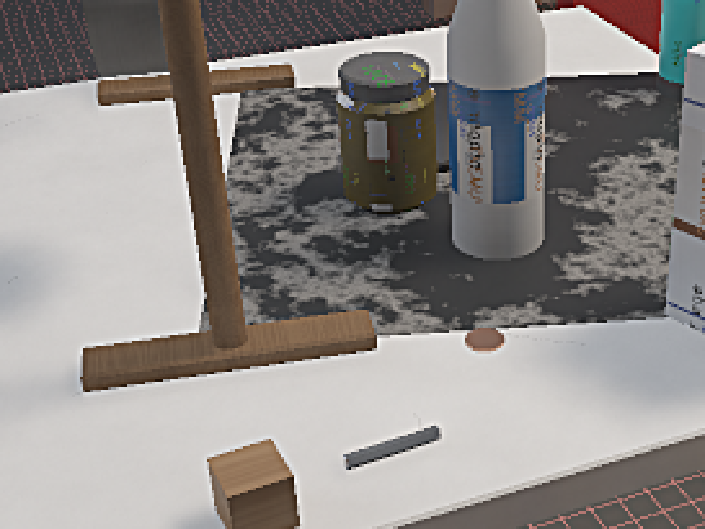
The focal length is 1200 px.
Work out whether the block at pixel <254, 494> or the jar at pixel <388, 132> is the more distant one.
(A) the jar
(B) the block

A

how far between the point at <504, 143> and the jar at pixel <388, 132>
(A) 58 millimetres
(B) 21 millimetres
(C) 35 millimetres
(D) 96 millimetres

D

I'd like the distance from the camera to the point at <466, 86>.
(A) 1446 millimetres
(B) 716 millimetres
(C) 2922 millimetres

B

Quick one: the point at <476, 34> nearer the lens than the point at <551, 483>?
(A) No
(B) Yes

A

